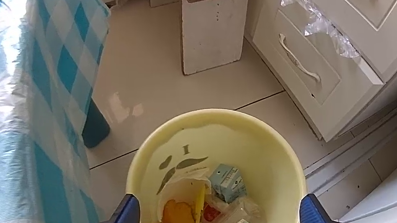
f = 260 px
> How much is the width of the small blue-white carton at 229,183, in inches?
2.1 inches, roughly.
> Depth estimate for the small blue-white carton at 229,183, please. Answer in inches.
It's 17.0 inches away.
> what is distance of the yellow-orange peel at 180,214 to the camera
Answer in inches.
Roughly 17.7 inches.
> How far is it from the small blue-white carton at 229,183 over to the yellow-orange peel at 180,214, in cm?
About 10.9 centimeters, straight-line.
